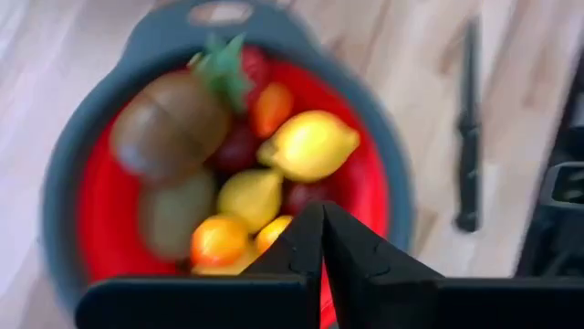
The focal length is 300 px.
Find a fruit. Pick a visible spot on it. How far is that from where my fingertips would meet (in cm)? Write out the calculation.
Where the fingertips would meet: pixel (321, 219), depth ≈ 11.0 cm
Fruit: pixel (308, 146), depth ≈ 18.2 cm
Forward = object depth - fingertip depth = 18.2 - 11.0 = 7.2 cm
Right of the fingertips ≈ -0.1 cm
Down from the fingertips ≈ -3.2 cm
Straight-line distance = √(forward² + right² + down²) = √(7.2² + (-0.1)² + (-3.2)²) = 7.9 cm
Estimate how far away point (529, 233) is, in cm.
30.1
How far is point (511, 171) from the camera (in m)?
0.301
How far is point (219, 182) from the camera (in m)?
0.207
